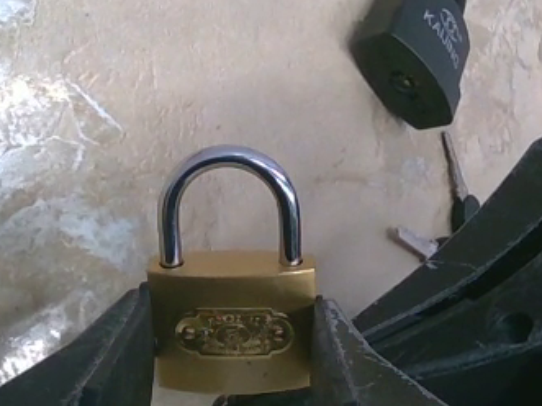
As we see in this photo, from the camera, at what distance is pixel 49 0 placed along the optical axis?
0.180 m

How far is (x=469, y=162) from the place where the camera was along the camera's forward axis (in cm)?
34.1

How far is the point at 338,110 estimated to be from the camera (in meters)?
0.266

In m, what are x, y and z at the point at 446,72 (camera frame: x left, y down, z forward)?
(-0.074, -0.055, 0.270)

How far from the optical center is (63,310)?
180mm

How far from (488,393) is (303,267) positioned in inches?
2.57

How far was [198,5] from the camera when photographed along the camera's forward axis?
8.53 inches

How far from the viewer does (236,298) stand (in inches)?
5.45

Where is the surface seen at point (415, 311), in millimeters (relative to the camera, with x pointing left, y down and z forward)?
(-38, 29, 167)

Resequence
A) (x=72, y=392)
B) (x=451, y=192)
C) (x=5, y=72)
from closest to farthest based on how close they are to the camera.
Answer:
1. (x=72, y=392)
2. (x=5, y=72)
3. (x=451, y=192)

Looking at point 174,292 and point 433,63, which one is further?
point 433,63

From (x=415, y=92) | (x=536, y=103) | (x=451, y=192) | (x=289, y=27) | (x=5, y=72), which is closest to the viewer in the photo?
(x=5, y=72)

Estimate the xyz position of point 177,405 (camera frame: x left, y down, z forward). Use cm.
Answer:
(3.1, 6.6, 20.7)

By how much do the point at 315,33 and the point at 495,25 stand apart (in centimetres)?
15.8

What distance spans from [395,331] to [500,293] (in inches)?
1.10

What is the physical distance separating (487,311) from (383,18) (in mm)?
143

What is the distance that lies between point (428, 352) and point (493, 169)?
0.228 m

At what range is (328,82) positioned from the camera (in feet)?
0.861

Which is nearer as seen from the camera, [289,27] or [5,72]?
[5,72]

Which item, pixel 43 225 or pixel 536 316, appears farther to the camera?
pixel 43 225

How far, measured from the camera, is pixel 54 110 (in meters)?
0.180

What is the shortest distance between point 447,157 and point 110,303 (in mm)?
200

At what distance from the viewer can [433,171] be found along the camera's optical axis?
0.315m
